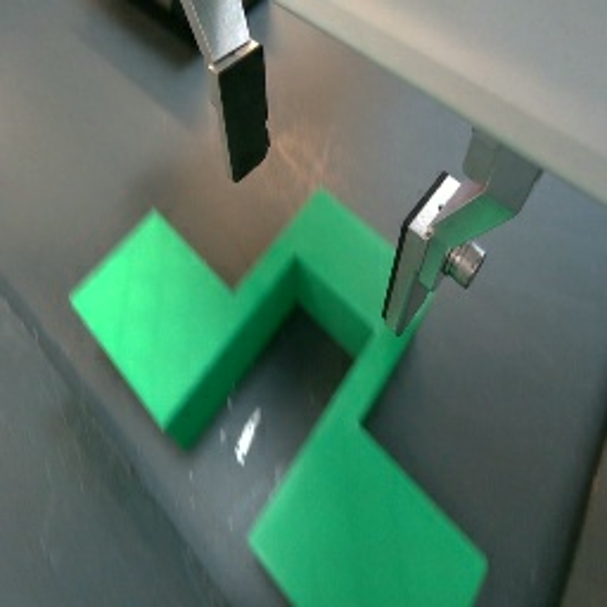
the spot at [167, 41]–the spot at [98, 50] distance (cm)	5
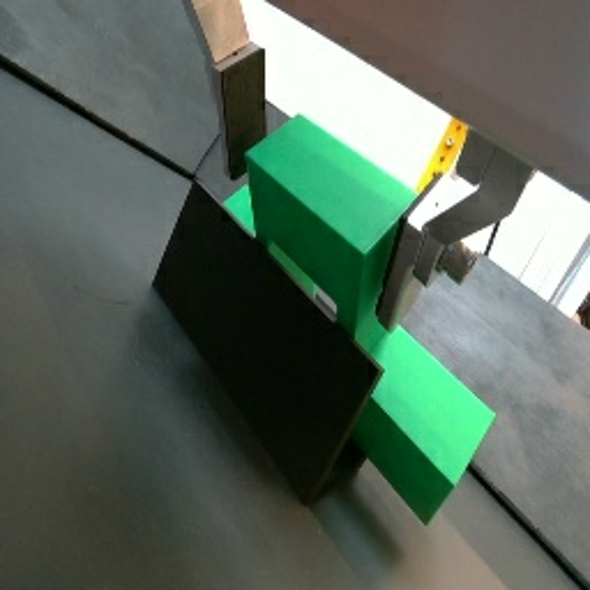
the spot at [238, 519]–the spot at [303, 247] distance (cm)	7
